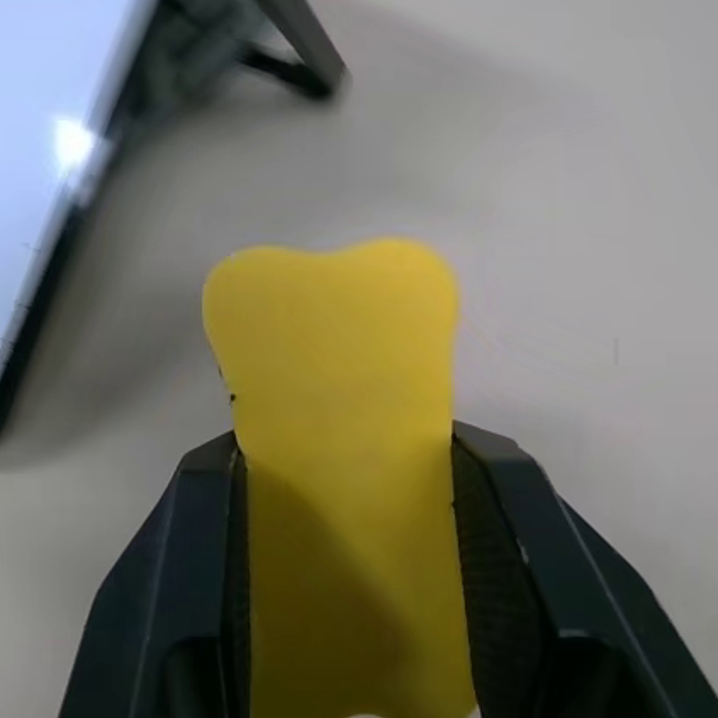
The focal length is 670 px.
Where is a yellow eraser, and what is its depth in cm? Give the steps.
Location: (331, 342)
Edges: (327, 254), (357, 713)
Apparent span = sqrt((357 - 327)^2 + (713 - 254)^2) = 460 px
Real span: about 6.2 cm
Distance from the camera = focal length * real span / apparent span = 670 * 6.2 / 460 = 9.0 cm
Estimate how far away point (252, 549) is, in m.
0.09
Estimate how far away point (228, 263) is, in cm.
9.7
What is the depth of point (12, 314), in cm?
13.9
